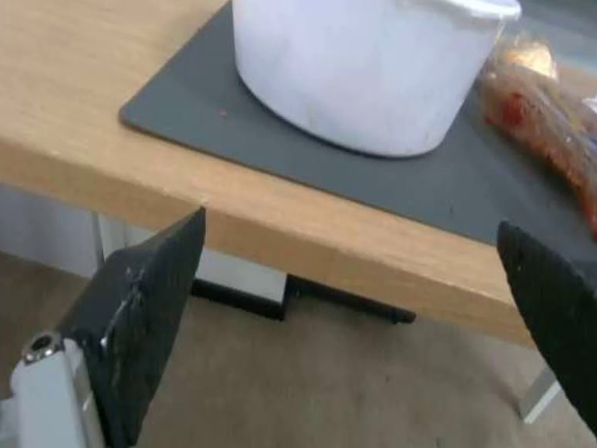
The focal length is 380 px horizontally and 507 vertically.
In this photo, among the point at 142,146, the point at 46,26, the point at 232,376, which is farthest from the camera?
the point at 232,376

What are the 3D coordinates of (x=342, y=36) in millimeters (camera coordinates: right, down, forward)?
(27, -86, 232)

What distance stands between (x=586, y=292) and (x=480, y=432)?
117.7 cm

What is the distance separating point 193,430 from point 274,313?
0.360m

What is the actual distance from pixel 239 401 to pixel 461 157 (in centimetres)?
83.1

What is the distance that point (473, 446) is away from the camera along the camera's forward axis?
1.034 meters

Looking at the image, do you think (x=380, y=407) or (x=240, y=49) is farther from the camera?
(x=380, y=407)

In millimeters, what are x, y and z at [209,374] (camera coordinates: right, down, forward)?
(-238, 303, 1024)

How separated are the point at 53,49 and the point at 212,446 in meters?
0.791

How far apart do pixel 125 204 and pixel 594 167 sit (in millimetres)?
328

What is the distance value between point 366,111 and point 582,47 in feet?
11.534

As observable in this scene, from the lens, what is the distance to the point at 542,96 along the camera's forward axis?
0.339m

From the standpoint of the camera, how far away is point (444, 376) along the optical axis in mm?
1177

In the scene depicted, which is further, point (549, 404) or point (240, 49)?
point (549, 404)

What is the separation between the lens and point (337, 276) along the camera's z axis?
0.739 feet

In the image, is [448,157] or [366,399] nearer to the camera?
[448,157]

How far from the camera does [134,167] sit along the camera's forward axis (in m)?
0.220

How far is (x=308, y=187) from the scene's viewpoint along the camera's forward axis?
0.796ft

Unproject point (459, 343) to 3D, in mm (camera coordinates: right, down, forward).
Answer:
(560, 312, 1283)

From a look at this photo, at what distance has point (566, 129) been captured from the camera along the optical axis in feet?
0.987

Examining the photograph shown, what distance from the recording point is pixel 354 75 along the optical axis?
244 mm

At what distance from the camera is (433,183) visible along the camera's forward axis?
27.7 cm

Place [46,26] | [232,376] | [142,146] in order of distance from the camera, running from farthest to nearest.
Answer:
1. [232,376]
2. [46,26]
3. [142,146]
